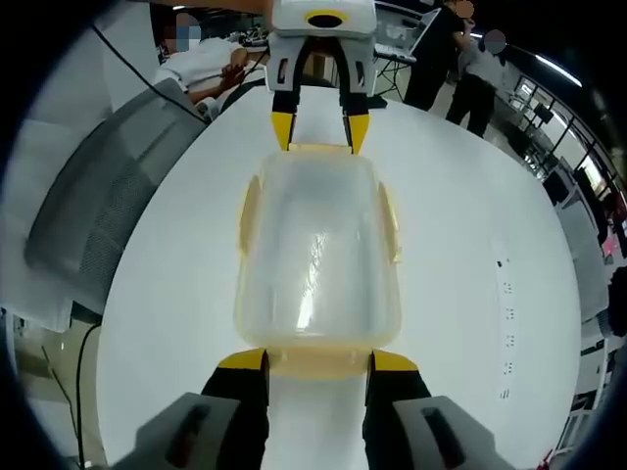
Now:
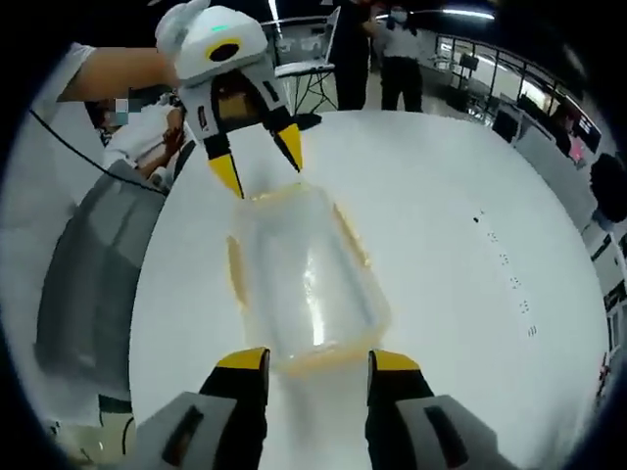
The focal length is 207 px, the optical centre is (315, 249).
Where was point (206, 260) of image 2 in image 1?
[225, 199]
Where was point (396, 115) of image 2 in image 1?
[459, 130]
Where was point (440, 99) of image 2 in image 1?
[503, 134]
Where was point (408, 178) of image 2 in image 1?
[453, 195]
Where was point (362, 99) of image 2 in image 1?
[430, 102]
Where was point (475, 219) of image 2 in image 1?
[499, 263]
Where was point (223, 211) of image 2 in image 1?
[260, 156]
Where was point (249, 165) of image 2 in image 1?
[301, 122]
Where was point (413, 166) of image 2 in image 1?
[462, 186]
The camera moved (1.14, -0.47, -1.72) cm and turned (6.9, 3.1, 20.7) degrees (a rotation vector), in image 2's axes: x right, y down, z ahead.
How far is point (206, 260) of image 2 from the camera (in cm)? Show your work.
Same point in image 1: (225, 199)
Lens distortion: too large to triangulate
Estimated depth: about 26.5 cm
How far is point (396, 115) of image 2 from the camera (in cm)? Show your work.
Same point in image 1: (459, 130)
Lens distortion: too large to triangulate
Estimated depth: about 51.9 cm
